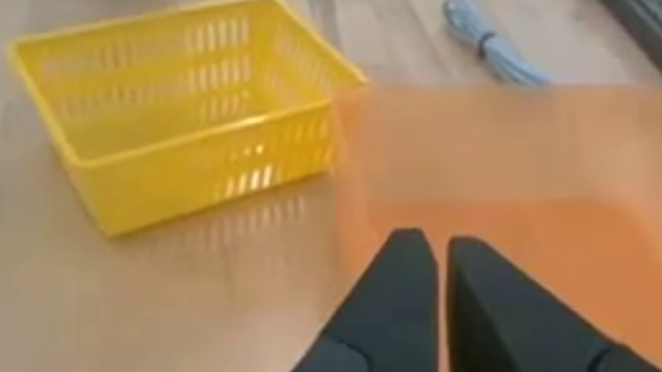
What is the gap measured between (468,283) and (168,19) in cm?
39.5

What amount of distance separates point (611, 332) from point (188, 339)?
0.190 metres

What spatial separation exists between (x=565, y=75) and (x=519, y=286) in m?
0.502

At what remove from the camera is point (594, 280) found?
0.405m

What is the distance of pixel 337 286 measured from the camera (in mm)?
390

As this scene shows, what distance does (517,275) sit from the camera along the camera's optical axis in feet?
0.293

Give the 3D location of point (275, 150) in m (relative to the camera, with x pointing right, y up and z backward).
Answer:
(-0.026, 0.018, -0.412)

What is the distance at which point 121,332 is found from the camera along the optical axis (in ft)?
1.179

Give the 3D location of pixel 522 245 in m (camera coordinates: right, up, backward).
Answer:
(0.098, -0.030, -0.421)

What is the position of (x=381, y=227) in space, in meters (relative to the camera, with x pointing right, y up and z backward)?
(0.026, -0.020, -0.422)

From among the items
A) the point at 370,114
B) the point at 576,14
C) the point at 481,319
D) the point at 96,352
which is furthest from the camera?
the point at 576,14

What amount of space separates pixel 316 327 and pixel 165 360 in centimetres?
6.6

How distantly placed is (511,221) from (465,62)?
16.5 cm

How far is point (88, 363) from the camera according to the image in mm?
345

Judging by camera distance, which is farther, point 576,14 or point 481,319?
point 576,14

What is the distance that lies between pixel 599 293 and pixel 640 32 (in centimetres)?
28.4

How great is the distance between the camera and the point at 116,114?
462 mm

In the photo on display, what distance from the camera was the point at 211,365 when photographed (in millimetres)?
350

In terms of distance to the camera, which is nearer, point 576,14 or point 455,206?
point 455,206

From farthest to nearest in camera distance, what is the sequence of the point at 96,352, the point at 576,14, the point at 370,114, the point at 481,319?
1. the point at 576,14
2. the point at 370,114
3. the point at 96,352
4. the point at 481,319

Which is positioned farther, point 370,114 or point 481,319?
point 370,114

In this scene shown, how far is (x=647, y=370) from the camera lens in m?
0.070

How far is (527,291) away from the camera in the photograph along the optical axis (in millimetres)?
86
